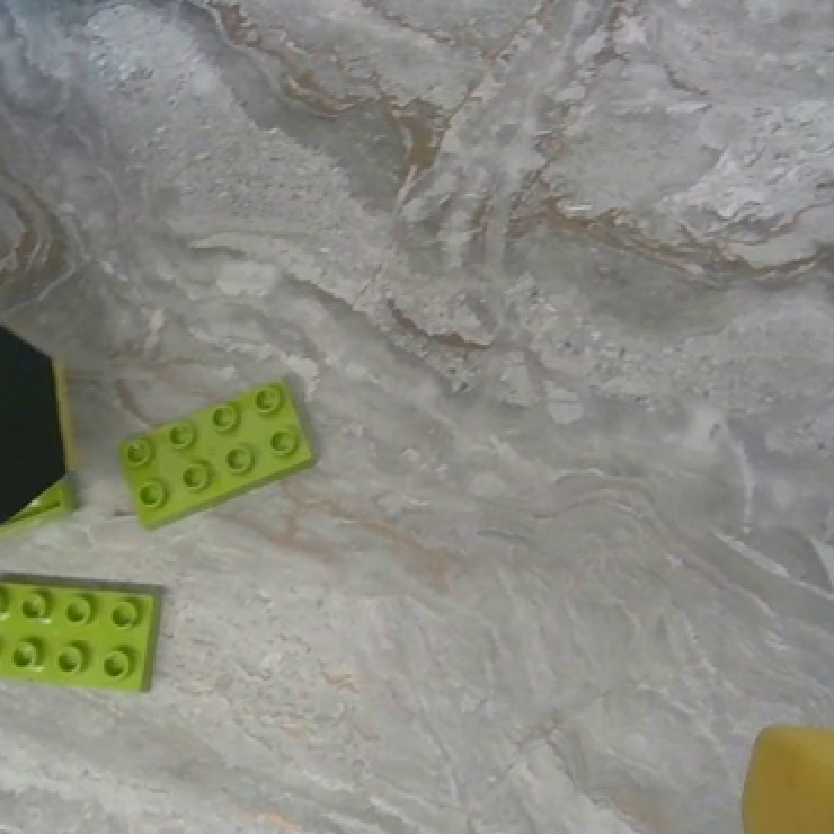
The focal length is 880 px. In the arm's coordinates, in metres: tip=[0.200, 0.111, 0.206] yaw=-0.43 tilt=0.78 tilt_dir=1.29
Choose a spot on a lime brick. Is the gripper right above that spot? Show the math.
Lime brick: at (244, 442)
Going straight down, the gripper lands at: (439, 752)
Gap right in the picture ≈ -0.061 m
Gap up in the picture ≈ 0.102 m
Picture right, in the arm's axes = (cos(yaw), sin(yaw)) = (cos(-0.43), sin(-0.43)) = (0.909, -0.417)
Picture up, in the arm's axes = (-sin(yaw), cos(yaw)) = (0.417, 0.909)
Move = gap right × picture right + gap up × picture up = -0.061 × (0.909, -0.417) + 0.102 × (0.417, 0.909) = (-0.013, 0.118) m
New position = tip + move = (0.200, 0.111) + (-0.013, 0.118) = (0.187, 0.229) m
Length of the move = √((-0.013)² + 0.118²) = 0.119 m
Lined up (within 0.02 m)? 0.119 ≥ 0.02, so no
